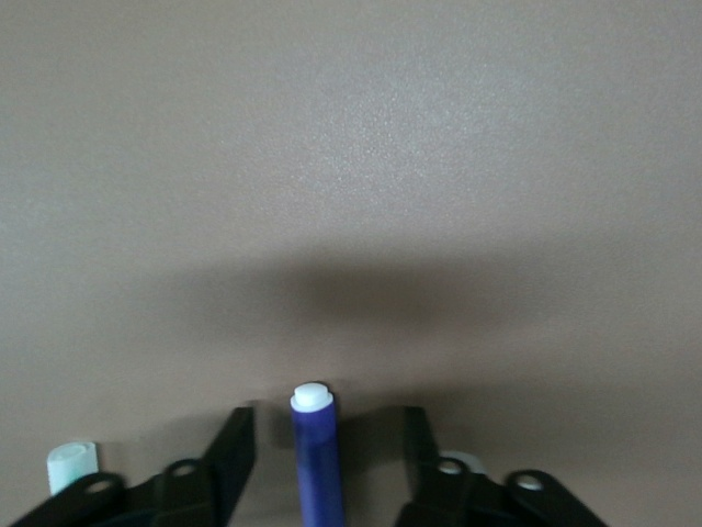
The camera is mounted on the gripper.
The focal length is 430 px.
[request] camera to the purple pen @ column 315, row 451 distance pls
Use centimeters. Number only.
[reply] 14.6
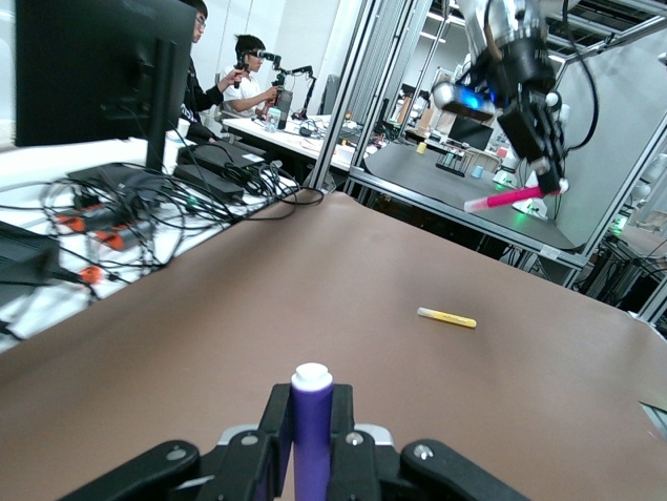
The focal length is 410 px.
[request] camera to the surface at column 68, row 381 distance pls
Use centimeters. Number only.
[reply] 43.5
